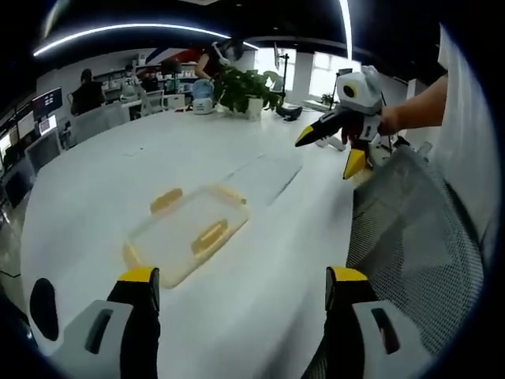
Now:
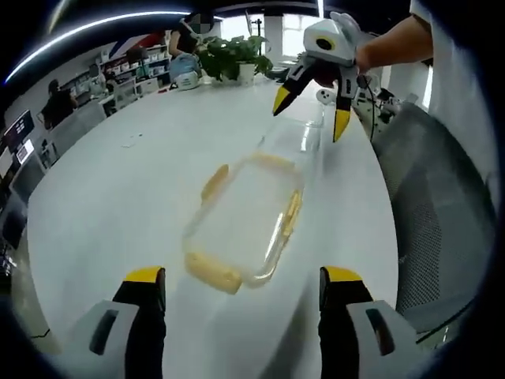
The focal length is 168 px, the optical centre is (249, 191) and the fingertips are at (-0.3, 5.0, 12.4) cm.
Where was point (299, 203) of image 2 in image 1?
[226, 233]
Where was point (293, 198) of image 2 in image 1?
[215, 227]
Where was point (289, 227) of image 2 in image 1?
[205, 252]
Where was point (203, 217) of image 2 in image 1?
[147, 226]
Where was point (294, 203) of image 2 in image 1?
[214, 231]
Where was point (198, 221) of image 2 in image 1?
[143, 228]
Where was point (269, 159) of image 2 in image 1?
[224, 191]
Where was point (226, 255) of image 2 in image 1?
[152, 260]
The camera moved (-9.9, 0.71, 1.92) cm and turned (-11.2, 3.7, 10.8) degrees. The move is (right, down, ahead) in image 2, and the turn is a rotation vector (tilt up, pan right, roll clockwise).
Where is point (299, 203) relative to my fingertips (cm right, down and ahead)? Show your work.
Same point in image 1: (226, 233)
Lens distortion: small
Corrected for the turn = (226, 233) rotated by (11.2, -3.7, -10.8) degrees = (221, 204)
Disparity in x = 221 − 299 = -78 px
Pixels from centre = 221 − 249 = -28 px
Depth = (focal length × move right − pixels from centre × move ahead) / disparity = (168 × (-9.9) − (-28) × 1.92) / (-78) = (-1663.2 − (-53.76)) / (-78) = -1609.44 / (-78) = 20.6 cm
Right of the camera ≈ 6.3 cm
Down from the camera ≈ 1.5 cm
Offset = (right, down, depth) − fingertips = (6.3, 1.5, 20.6) − (-0.3, 5.0, 12.4) = (6.6, -3.5, 8.2) cm
Between the fingers? no
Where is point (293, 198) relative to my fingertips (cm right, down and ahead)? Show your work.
Same point in image 1: (215, 227)
Lens distortion: small
Corrected for the turn = (215, 227) rotated by (11.2, -3.7, -10.8) degrees = (209, 201)
Disparity in x = 209 − 293 = -84 px
Pixels from centre = 209 − 249 = -40 px
Depth = (focal length × move right − pixels from centre × move ahead) / disparity = (168 × (-9.9) − (-40) × 1.92) / (-84) = (-1663.2 − (-76.8)) / (-84) = -1586.4 / (-84) = 18.9 cm
Right of the camera ≈ 5.1 cm
Down from the camera ≈ 0.8 cm
Offset = (right, down, depth) − fingertips = (5.1, 0.8, 18.9) − (-0.3, 5.0, 12.4) = (5.4, -4.2, 6.5) cm
Between the fingers? no
